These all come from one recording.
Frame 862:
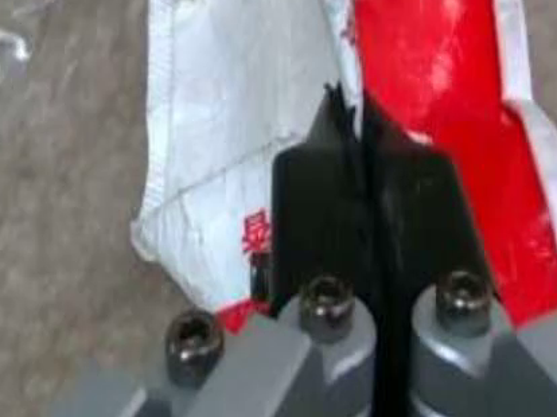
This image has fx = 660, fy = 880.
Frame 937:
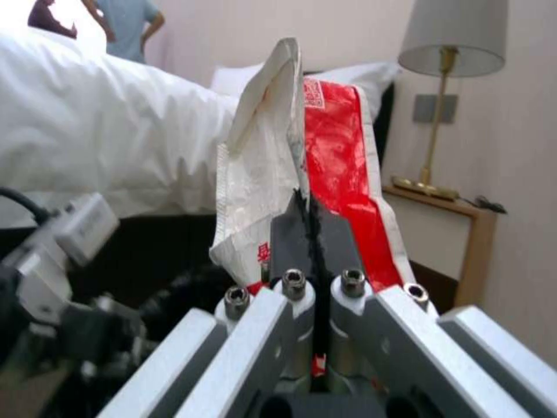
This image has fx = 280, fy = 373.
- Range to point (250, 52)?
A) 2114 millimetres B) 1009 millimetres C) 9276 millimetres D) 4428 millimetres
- A
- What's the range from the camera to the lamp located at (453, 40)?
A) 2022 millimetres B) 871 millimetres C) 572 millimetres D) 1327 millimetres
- B
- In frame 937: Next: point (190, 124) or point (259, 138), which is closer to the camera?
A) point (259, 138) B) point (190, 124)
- A
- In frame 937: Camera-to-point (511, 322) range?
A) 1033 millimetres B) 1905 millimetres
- A
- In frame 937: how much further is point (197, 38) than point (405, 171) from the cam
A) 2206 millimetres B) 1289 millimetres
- B
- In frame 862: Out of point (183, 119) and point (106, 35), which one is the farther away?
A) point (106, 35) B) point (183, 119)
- A
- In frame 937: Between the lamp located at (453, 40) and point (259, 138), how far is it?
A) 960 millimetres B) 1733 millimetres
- A
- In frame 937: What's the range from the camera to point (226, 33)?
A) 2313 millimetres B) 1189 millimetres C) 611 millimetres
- A
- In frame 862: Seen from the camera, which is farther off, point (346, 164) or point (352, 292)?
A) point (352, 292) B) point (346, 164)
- B
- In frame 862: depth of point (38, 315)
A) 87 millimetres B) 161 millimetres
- B
